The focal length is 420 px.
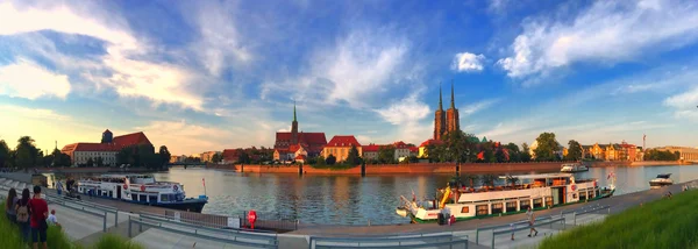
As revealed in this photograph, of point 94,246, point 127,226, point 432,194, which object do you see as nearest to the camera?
point 94,246

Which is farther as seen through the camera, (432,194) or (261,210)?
(432,194)

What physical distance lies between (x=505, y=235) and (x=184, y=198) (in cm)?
3618

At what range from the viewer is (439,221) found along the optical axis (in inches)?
1030

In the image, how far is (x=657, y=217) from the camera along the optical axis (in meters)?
12.6

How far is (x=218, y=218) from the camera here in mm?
27141

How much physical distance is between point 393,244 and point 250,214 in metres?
12.6

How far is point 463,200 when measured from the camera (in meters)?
32.7

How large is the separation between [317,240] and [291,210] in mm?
37927

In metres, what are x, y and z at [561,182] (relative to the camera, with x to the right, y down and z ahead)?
(20.61, 5.59, 40.75)

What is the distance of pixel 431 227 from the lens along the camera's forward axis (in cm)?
2500

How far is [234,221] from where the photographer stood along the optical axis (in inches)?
931

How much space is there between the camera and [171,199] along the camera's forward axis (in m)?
44.2

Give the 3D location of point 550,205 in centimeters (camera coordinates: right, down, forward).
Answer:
(1827, 732, 3800)

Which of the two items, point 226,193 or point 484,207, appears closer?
point 484,207

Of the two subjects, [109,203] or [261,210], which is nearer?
[109,203]

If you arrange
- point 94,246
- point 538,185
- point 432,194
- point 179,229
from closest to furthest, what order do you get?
point 94,246, point 179,229, point 538,185, point 432,194

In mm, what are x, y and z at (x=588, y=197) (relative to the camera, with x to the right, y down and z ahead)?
(24312, 7394, 42688)

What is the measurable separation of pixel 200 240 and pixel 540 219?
52.5 ft

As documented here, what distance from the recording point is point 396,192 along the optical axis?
68.2 metres

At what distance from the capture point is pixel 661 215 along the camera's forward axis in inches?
532

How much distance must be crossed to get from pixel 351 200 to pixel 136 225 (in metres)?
40.5

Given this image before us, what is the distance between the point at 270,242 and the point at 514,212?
26.4 meters
